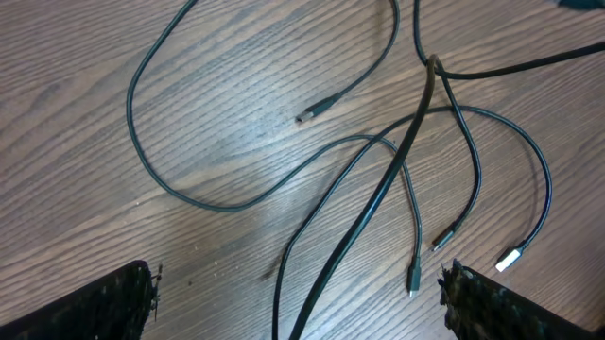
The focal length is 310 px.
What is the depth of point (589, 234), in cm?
35.4
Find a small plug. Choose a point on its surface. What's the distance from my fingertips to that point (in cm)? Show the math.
Where the fingertips would meet: pixel (300, 279), depth ≈ 9.5 cm
Small plug: pixel (513, 253), depth ≈ 33.1 cm
Forward = object depth - fingertip depth = 33.1 - 9.5 = 23.6 cm
Right of the fingertips ≈ 22.9 cm
Down from the fingertips ≈ 5.7 cm
Distance = √(forward² + right² + down²) = √(23.6² + 22.9² + 5.7²) = 33.4 cm
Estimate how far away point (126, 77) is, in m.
0.272
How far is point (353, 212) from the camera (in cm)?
30.5
